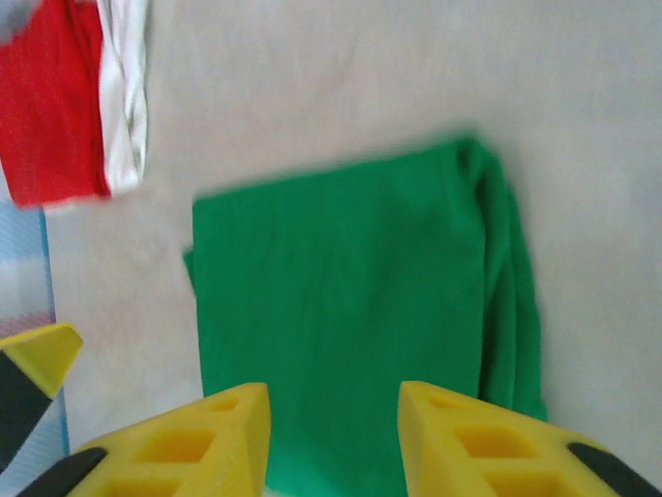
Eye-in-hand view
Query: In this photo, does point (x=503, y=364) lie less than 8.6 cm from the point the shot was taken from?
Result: No
